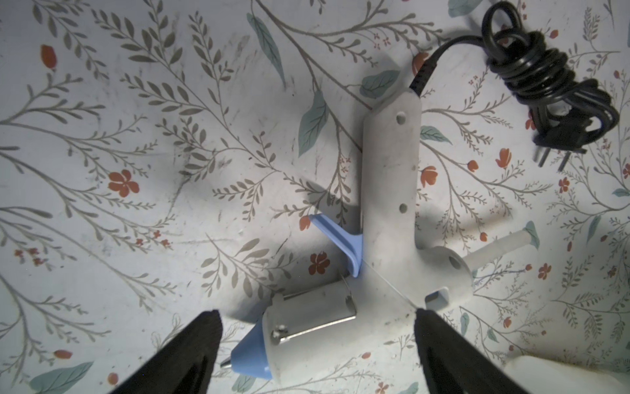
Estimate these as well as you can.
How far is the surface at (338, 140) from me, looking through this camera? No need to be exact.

It's 151 mm away.

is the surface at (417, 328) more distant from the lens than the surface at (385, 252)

no

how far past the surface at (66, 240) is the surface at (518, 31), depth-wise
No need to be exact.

The surface at (518, 31) is 26 mm farther back.

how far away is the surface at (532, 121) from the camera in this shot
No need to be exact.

Roughly 188 mm from the viewpoint.

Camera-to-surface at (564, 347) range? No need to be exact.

Close to 248 mm.

